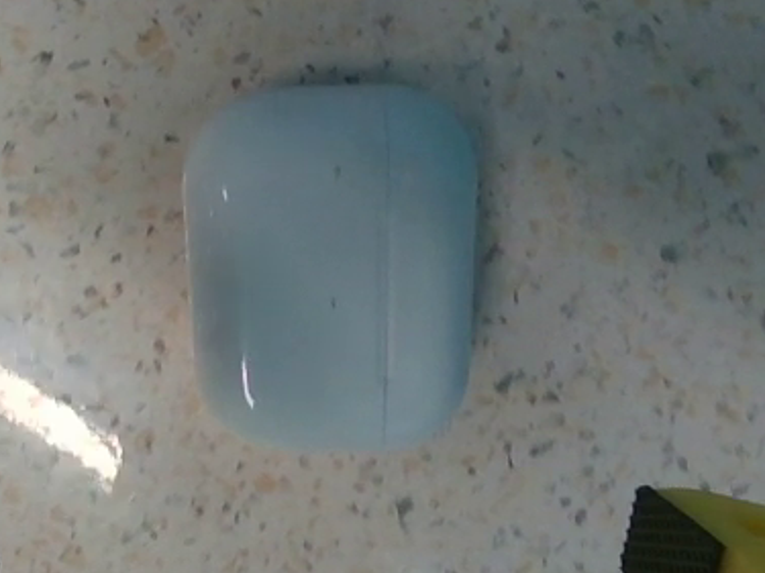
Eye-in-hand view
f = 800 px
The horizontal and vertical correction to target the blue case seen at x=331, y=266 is 0.2 inches to the right and 0.6 inches up.
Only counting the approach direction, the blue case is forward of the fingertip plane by 1.4 inches.
